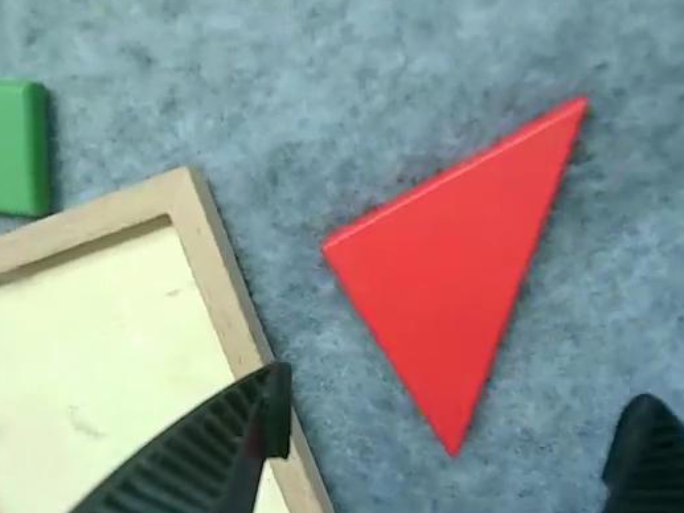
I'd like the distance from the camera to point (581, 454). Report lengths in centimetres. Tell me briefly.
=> Around 15.8 cm.
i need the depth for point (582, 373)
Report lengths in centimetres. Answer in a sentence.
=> The depth is 15.4 cm.
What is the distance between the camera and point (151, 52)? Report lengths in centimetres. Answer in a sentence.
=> The camera is 15.8 cm from point (151, 52).
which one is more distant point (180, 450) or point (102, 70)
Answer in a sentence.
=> Point (102, 70) is farther.
